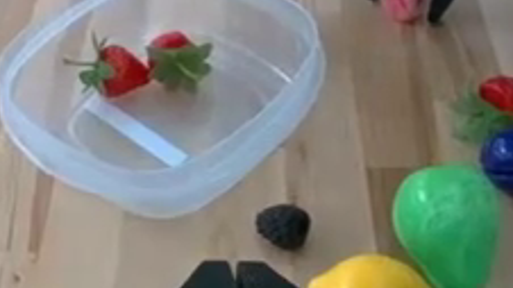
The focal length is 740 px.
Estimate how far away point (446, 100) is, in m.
0.444
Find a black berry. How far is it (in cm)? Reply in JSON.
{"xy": [280, 221], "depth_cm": 38.2}
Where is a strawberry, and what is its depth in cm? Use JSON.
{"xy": [175, 55], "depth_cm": 47.4}
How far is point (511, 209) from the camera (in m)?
0.386
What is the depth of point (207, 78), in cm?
48.6
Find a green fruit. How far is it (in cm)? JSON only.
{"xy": [448, 202], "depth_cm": 33.1}
